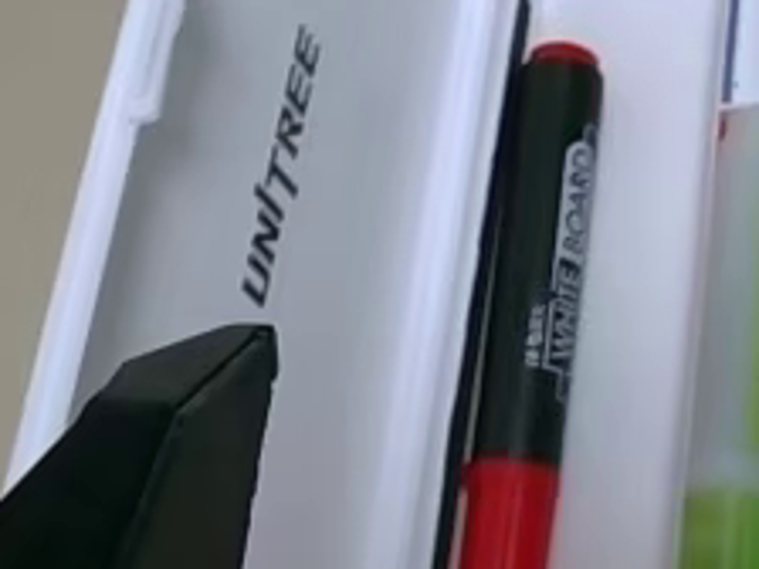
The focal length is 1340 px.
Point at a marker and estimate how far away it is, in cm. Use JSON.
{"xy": [550, 133], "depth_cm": 27.9}
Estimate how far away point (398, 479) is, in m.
0.26
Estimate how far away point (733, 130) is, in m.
0.27
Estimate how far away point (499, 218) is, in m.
0.28
